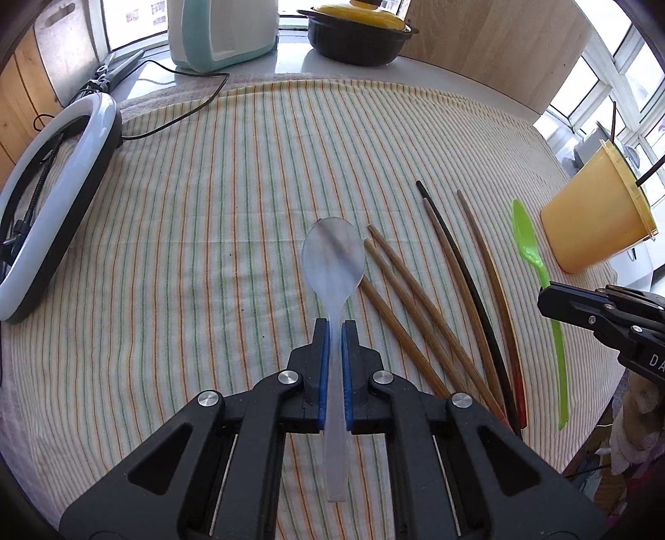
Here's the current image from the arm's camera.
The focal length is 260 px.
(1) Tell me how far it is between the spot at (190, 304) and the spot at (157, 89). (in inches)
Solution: Looks like 11.6 inches.
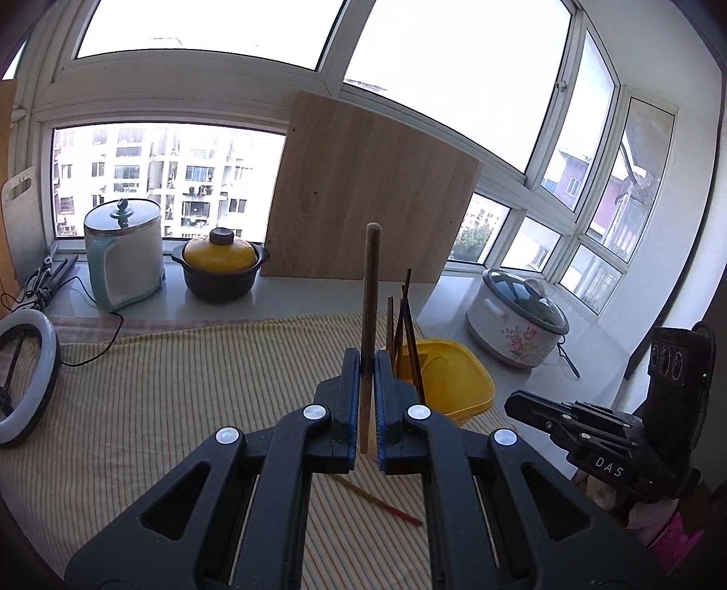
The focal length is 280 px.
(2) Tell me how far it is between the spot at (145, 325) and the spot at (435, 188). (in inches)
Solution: Looks like 28.5 inches.
